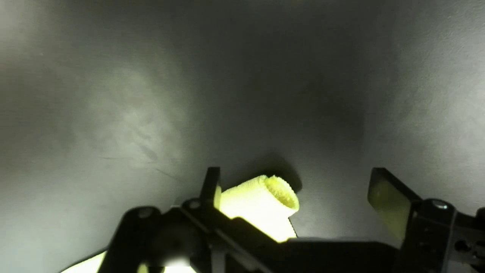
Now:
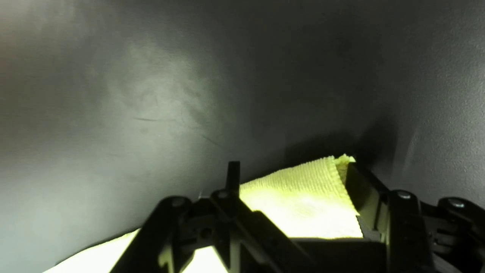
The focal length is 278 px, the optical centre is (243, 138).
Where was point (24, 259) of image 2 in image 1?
out of view
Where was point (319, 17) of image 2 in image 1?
[229, 80]
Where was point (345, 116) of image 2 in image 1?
[258, 149]
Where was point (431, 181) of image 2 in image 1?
[324, 193]
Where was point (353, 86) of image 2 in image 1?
[260, 128]
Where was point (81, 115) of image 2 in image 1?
[54, 157]
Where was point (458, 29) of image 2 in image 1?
[321, 88]
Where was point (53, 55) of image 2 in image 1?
[26, 109]
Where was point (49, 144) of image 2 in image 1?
[27, 182]
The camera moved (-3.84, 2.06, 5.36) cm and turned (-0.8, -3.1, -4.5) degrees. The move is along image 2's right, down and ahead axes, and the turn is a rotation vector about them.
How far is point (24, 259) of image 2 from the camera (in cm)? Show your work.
Same point in image 1: out of view, so can't triangulate
Depth ≈ 34.8 cm
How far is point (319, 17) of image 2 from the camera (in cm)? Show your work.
Same point in image 1: (229, 80)
Lens distortion: small
Without the rotation = (229, 80) rotated by (0.8, 3.1, 4.5) degrees = (249, 76)
Disparity in x = 249 − 319 = -70 px
Pixels from centre = 249 − 243 = 6 px
Depth = (focal length × move right − pixels from centre × move ahead) ÷ disparity = (278 × (-3.84) − 6 × 5.36) ÷ (-70) = (-1067.52 − 32.16) ÷ (-70) = -1099.68 ÷ (-70) = 15.7 cm
